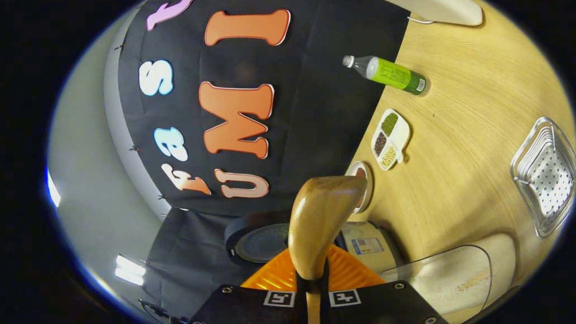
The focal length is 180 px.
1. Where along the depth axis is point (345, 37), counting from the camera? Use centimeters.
40.7 cm
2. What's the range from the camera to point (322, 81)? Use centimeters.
53.3 cm
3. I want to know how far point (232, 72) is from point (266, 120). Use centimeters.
24.3 cm
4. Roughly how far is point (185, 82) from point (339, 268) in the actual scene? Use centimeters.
76.5 cm
